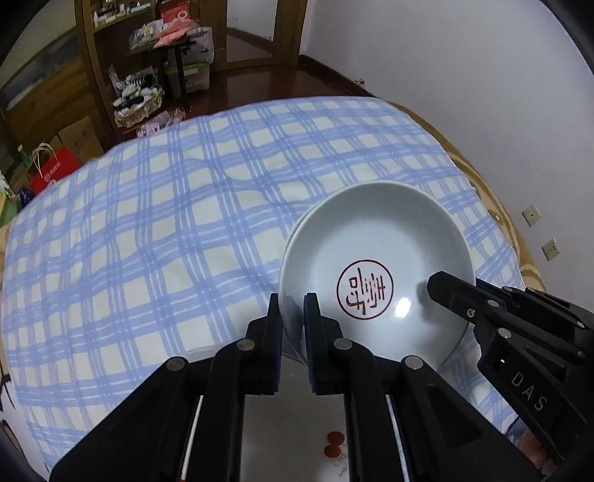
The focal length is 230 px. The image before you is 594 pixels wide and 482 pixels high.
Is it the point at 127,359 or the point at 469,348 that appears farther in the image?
the point at 469,348

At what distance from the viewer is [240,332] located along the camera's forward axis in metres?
0.181

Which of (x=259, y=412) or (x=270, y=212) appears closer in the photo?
(x=259, y=412)

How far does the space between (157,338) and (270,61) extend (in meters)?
2.131

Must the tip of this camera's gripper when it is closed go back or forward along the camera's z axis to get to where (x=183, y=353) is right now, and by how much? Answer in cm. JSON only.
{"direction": "forward", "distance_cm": 3.7}

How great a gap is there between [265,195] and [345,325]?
0.164 meters

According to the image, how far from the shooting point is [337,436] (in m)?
0.132

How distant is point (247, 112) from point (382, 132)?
0.744ft

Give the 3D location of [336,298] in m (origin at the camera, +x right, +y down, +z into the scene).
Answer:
(0.028, 0.037, 0.144)

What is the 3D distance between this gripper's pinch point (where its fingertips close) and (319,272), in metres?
0.025

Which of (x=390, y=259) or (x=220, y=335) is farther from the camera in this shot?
(x=220, y=335)

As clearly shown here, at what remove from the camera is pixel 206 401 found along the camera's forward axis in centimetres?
4.7

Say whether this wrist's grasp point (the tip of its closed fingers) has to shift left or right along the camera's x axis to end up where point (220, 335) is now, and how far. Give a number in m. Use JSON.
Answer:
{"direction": "left", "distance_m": 0.062}

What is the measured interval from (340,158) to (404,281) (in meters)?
0.202

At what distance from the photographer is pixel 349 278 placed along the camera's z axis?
0.147m

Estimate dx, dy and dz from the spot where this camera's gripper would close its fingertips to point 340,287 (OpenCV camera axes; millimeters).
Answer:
(30, -5, 15)

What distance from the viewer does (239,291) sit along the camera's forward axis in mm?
192

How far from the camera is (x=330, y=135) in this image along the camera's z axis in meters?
0.313

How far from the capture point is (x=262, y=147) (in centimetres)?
29.2

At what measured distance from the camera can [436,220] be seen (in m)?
0.125

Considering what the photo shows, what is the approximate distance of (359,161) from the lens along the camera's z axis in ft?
0.953

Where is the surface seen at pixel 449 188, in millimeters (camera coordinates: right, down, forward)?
(245, -83, 293)

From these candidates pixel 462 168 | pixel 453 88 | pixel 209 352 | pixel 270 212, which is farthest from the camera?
pixel 453 88

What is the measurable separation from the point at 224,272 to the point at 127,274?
0.110 meters

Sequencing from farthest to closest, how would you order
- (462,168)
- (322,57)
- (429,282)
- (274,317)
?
(322,57)
(462,168)
(429,282)
(274,317)

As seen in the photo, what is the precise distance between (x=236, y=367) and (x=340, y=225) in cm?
10.2

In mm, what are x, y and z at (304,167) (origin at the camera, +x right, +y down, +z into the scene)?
(14, -94, 278)
